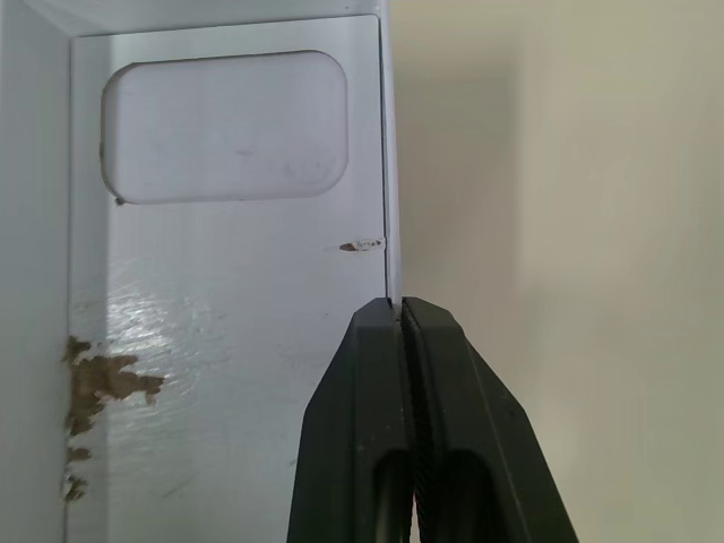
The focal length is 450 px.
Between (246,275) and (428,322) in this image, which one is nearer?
(428,322)

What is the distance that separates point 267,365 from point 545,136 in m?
0.12

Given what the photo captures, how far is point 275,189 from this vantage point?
0.445 feet

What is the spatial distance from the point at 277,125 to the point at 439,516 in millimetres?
115

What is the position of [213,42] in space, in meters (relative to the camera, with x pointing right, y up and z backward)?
(-0.046, 0.074, -0.142)

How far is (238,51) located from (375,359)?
11.7 cm

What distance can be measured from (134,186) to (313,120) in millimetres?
61

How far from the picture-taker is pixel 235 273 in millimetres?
133

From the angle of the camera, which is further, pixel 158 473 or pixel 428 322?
pixel 158 473

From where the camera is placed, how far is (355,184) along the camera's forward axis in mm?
132

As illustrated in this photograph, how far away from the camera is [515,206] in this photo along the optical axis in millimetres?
155

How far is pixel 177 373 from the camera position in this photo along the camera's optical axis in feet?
0.43

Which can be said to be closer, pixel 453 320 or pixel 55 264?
pixel 453 320

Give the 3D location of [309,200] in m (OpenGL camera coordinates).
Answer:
(-0.014, 0.021, -0.134)

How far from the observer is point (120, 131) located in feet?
0.47

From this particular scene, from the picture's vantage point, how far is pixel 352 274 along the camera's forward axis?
0.13m

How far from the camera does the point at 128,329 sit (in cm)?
13.5

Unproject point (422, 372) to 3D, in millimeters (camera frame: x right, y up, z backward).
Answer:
(10, -16, -69)

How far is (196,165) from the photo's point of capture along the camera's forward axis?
0.14 metres

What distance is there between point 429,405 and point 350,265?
6.8cm
